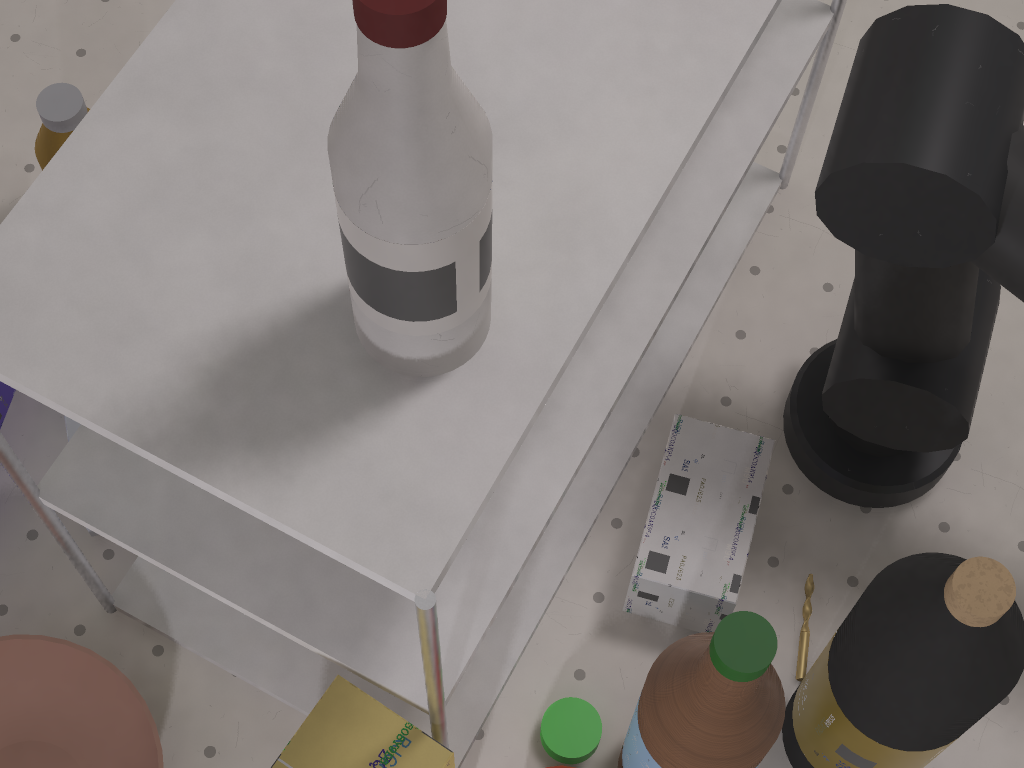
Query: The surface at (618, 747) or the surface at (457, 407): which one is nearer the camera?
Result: the surface at (457, 407)
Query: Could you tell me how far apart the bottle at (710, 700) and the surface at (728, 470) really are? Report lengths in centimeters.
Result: 25.3 centimetres
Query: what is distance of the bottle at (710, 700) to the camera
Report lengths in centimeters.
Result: 82.2 centimetres
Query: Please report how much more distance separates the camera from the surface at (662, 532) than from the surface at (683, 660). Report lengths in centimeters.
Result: 18.1 centimetres
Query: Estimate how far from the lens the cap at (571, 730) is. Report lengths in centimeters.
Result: 103.5 centimetres
